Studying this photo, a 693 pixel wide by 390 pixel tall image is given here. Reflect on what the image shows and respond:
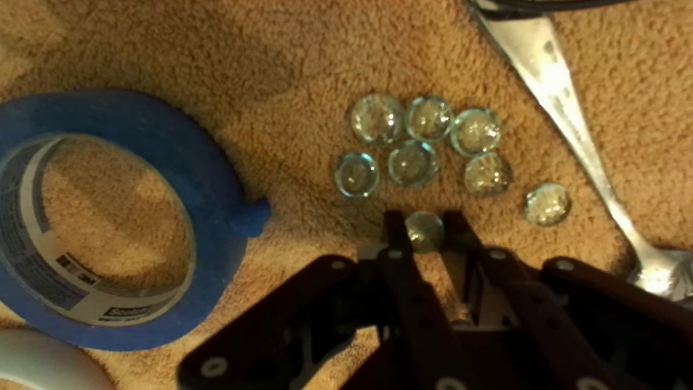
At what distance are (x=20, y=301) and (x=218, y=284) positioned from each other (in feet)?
0.274

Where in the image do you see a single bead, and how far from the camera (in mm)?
[547, 205], 163 mm

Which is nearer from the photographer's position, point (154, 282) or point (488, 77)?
point (488, 77)

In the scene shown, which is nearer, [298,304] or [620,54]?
[298,304]

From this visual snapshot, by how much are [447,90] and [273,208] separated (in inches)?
3.30

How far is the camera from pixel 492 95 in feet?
0.490

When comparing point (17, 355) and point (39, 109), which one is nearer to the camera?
point (39, 109)

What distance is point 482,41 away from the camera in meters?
0.143

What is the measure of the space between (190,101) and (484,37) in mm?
112

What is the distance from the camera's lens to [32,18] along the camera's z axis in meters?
0.145

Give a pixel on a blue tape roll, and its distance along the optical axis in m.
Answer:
(214, 173), 0.148 m

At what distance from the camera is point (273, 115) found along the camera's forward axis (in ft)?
0.511

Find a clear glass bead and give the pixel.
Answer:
[425, 238]

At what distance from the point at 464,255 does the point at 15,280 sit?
0.575 feet

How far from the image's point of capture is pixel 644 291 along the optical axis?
0.108 m

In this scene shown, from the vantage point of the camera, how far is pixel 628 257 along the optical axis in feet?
0.559

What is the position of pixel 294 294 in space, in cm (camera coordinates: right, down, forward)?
(-1.4, 2.6, 10.5)

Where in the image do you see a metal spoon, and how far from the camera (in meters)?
(568, 116), 0.150 meters

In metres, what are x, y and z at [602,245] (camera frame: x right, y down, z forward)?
(0.107, 0.021, 0.169)

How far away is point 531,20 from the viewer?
0.139 meters

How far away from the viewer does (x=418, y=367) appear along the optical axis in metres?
0.073
